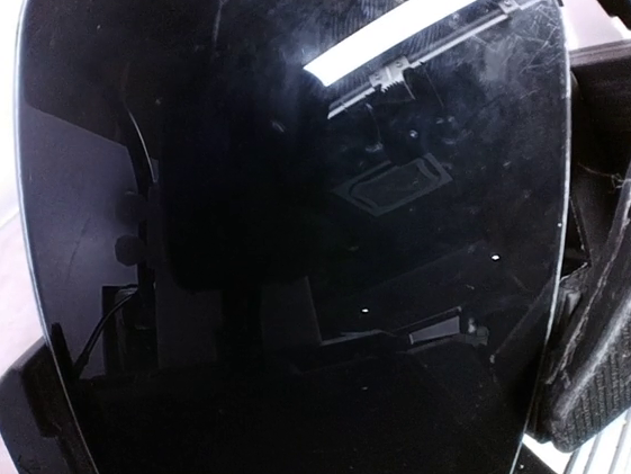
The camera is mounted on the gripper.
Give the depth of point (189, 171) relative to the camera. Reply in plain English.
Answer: The camera is separated from point (189, 171) by 1.7 inches.
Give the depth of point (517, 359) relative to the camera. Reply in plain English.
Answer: The camera is separated from point (517, 359) by 2.2 inches.
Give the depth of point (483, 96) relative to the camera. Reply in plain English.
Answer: The camera is separated from point (483, 96) by 1.8 inches.
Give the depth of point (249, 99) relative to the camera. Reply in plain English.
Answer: The camera is separated from point (249, 99) by 1.7 inches.
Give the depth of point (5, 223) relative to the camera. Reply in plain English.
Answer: The camera is separated from point (5, 223) by 17.7 inches.
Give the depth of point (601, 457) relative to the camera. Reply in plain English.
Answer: The camera is separated from point (601, 457) by 10.4 inches.
